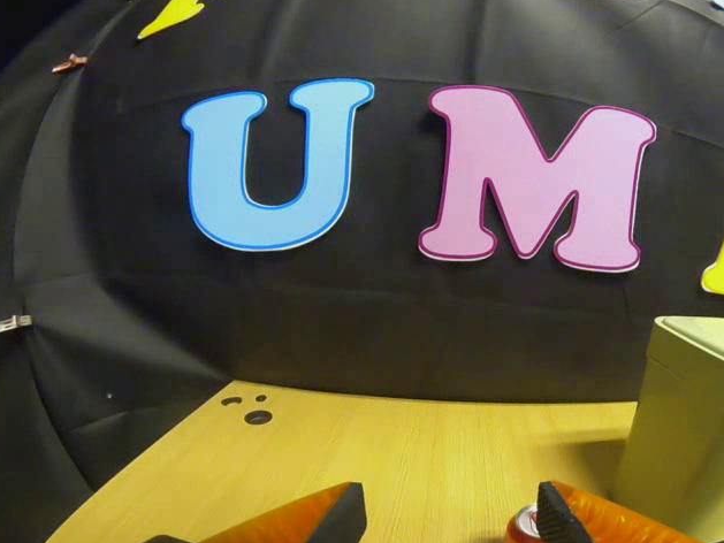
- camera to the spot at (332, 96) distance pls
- ~53.4 cm
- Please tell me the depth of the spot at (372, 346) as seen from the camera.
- ~63.1 cm
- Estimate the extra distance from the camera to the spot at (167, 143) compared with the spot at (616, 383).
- ~9.1 cm
